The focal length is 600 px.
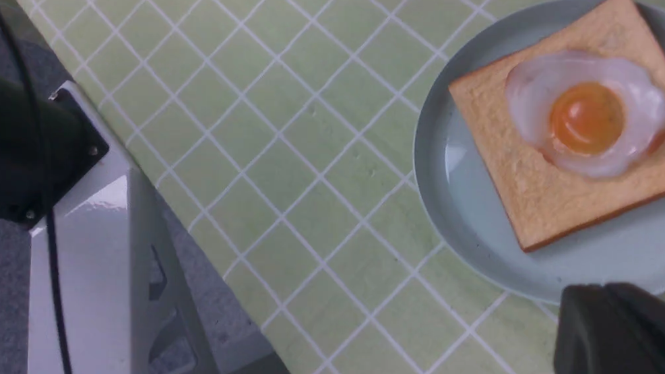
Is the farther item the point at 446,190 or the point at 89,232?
the point at 89,232

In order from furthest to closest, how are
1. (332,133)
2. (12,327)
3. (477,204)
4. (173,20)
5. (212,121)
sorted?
(12,327), (173,20), (212,121), (332,133), (477,204)

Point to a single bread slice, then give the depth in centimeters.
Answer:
(520,182), 34.2 centimeters

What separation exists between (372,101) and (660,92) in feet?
0.59

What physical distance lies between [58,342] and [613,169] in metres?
0.41

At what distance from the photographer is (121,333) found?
1.477ft

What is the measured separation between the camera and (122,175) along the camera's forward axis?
47.9cm

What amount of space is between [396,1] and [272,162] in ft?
0.48

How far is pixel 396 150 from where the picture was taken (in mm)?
400

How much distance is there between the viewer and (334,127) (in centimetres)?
42.3

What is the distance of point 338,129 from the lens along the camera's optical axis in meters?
0.42

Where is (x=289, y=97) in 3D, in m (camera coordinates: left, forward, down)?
(0.031, 0.444, -0.066)

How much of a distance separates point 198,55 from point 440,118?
0.705 feet

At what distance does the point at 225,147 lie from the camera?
0.45 m

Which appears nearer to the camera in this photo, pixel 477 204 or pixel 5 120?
pixel 477 204

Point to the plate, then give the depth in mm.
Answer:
[487,227], 361 mm

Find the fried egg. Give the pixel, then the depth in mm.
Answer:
(586,116), 322 mm

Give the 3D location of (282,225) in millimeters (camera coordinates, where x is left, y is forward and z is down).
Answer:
(35, 419, 27)

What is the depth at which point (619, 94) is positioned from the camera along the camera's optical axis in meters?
0.32

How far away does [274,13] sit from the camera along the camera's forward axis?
0.47 m
